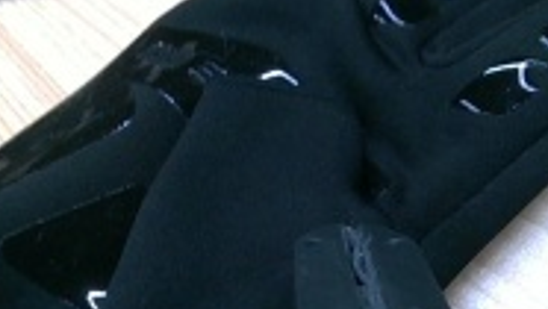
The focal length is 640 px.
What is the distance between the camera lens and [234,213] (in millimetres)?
111

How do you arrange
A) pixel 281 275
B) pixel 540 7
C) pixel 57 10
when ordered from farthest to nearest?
pixel 57 10
pixel 540 7
pixel 281 275

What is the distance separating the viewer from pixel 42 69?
0.569 feet

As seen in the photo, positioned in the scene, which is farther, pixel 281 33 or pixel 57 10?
pixel 57 10

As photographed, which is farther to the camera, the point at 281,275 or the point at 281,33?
the point at 281,33

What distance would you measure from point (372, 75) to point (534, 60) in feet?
0.11

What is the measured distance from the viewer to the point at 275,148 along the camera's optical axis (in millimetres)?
120

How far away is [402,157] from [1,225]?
75mm

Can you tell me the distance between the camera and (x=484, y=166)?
122 mm

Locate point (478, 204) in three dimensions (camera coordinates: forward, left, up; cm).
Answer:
(11.9, -3.9, -0.9)

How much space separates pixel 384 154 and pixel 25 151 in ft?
0.24

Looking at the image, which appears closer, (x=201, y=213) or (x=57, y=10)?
(x=201, y=213)

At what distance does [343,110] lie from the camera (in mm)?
124

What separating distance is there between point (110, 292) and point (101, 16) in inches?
3.98

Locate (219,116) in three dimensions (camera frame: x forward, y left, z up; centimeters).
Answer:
(12.5, 1.0, 0.7)

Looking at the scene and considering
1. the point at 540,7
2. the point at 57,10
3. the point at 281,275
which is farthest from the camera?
the point at 57,10

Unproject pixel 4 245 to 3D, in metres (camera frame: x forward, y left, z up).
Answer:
(0.114, 0.048, -0.016)

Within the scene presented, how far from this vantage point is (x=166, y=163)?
119mm

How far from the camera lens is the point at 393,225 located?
0.357ft

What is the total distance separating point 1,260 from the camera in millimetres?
113

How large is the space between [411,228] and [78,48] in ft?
0.35

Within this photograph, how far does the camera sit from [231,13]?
0.15 meters

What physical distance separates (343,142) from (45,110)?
84 millimetres
